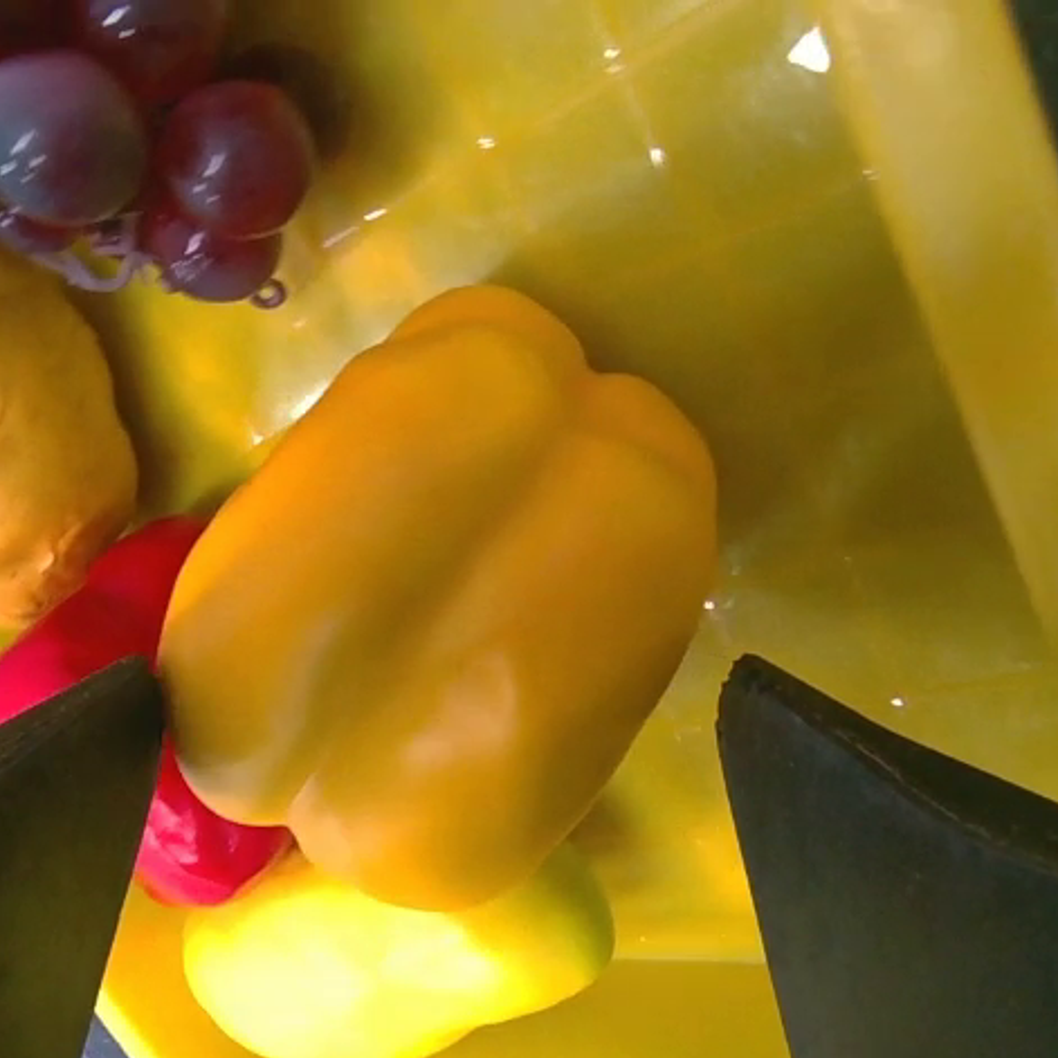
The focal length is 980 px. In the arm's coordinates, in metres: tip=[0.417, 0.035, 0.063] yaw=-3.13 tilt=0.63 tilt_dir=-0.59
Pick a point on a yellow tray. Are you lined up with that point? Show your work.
Yellow tray: at (776, 203)
Where the gripper would land if lowered vertically: (438, 673)
Gap right in the picture ~ 0.030 m
Gap up in the picture ~ 0.065 m
Picture right, in the arm's axes = (cos(yaw), sin(yaw)) = (cos(-3.13), sin(-3.13)) = (-1.000, -0.012)
Picture up, in the arm's axes = (-sin(yaw), cos(yaw)) = (0.012, -1.000)
Move = gap right * picture right + gap up * picture up = 0.030 * (-1.000, -0.012) + 0.065 * (0.012, -1.000) = (-0.029, -0.065) m
Goal = tip + move = (0.417, 0.035) + (-0.029, -0.065) = (0.388, -0.030) m
Distance to move = sqrt((-0.029)**2 + (-0.065)**2) = 0.071 m
Lined up (within 0.02 m)? 0.071 >= 0.02, so no
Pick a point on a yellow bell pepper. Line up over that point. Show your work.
Yellow bell pepper: at (445, 578)
Where the gripper would land if lowered vertically: (438, 673)
Gap right in the picture ~ 0.008 m
Gap up in the picture ~ 0.026 m
Picture right, in the arm's axes = (cos(yaw), sin(yaw)) = (cos(-3.13), sin(-3.13)) = (-1.000, -0.012)
Picture up, in the arm's axes = (-sin(yaw), cos(yaw)) = (0.012, -1.000)
Move = gap right * picture right + gap up * picture up = 0.008 * (-1.000, -0.012) + 0.026 * (0.012, -1.000) = (-0.008, -0.026) m
Goal = tip + move = (0.417, 0.035) + (-0.008, -0.026) = (0.409, 0.009) m
Distance to move = sqrt((-0.008)**2 + (-0.026)**2) = 0.027 m
Lined up before moving (within 0.02 m)? 0.027 >= 0.02, so no
